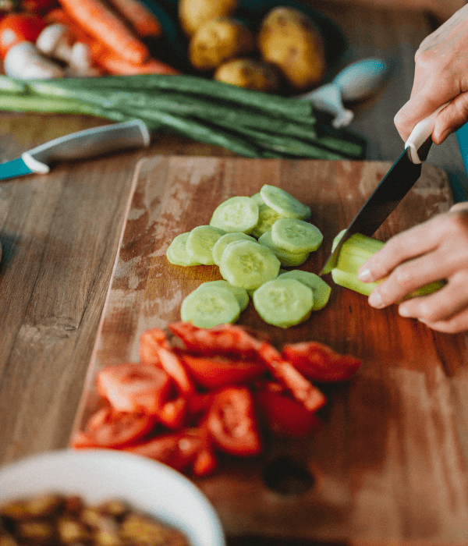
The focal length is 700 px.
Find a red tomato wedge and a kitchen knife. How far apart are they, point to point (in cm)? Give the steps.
Red tomato wedge: at (217, 340), depth ≈ 46.5 cm
Kitchen knife: at (391, 186), depth ≈ 51.6 cm
Gap across the image ≈ 16.7 cm
Depth gap = 51.6 − 46.5 = 5.1 cm
Total distance = √(gap across the image² + depth gap²) = √(16.7² + 5.1²) = 17.5 cm
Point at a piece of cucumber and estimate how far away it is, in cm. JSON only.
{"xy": [358, 259], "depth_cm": 50.6}
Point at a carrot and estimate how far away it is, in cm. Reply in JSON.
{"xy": [130, 67], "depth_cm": 72.9}
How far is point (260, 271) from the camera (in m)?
0.511
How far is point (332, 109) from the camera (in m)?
0.719
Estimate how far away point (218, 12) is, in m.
0.747
